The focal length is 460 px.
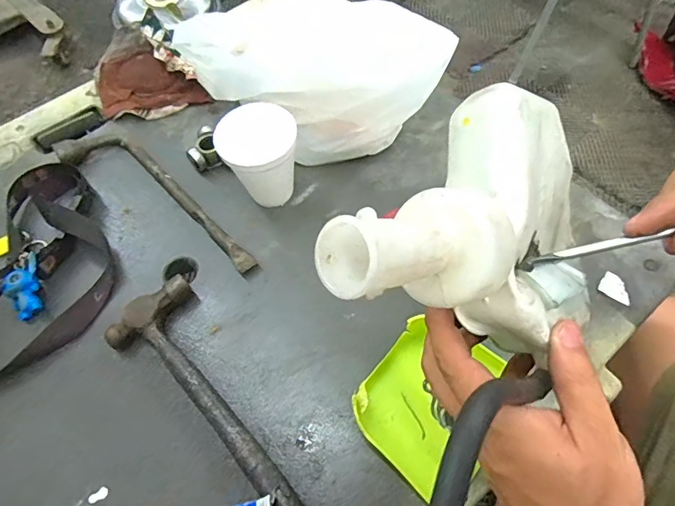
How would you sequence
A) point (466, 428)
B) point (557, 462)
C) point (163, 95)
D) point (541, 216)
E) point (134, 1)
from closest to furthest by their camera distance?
point (466, 428)
point (557, 462)
point (541, 216)
point (163, 95)
point (134, 1)

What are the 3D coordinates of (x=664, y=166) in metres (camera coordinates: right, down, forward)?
(0.937, -0.246, 1.326)

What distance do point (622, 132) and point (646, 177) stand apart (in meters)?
0.17

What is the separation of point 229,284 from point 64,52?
1.58 m

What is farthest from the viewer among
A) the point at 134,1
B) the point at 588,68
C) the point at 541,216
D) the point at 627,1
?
the point at 627,1

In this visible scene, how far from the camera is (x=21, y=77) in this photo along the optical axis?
1.66 m

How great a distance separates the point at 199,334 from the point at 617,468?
349 millimetres

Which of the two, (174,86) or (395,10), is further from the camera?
(174,86)

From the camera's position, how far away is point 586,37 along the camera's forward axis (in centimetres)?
166.9

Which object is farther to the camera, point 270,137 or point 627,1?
point 627,1

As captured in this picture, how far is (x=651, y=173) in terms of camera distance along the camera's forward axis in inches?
51.88

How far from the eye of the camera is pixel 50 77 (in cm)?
160.4

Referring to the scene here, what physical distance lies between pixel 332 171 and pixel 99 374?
1.045ft

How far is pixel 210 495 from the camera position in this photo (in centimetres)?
38.7

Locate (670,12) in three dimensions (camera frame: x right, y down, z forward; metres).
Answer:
(1.147, -0.830, 1.596)

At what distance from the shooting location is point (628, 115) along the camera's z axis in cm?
142.9

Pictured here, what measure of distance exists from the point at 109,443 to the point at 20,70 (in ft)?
5.89

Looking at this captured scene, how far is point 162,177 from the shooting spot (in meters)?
0.54

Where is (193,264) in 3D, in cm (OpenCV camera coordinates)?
(-15.3, 1.2, 49.3)

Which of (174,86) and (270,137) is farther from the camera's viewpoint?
(174,86)

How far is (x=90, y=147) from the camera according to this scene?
55.7cm

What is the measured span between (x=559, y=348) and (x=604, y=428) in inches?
1.73

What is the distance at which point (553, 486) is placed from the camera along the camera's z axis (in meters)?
0.22
